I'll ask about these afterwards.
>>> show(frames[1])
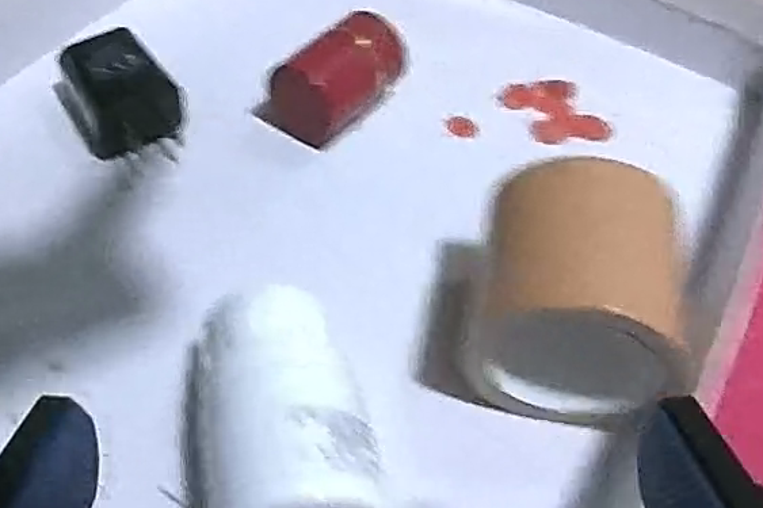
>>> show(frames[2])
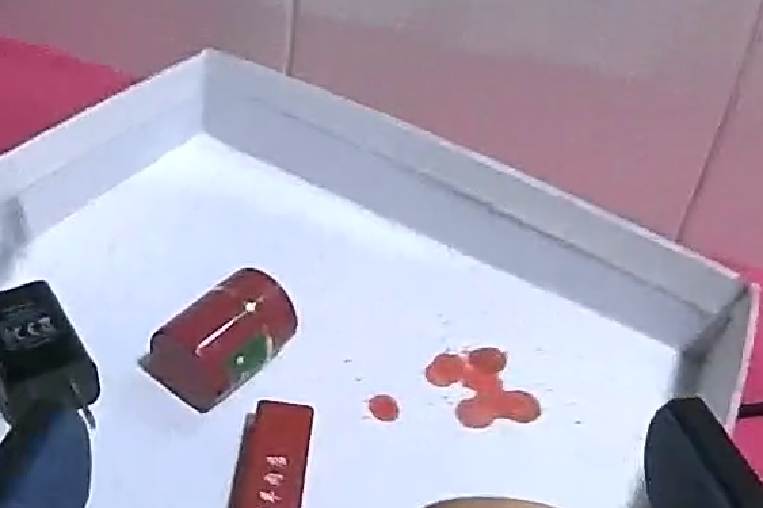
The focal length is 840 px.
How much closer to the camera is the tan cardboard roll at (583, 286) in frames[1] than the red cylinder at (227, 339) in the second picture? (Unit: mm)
76
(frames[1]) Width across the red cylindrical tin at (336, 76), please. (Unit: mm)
29
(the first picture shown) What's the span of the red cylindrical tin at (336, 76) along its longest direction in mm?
51
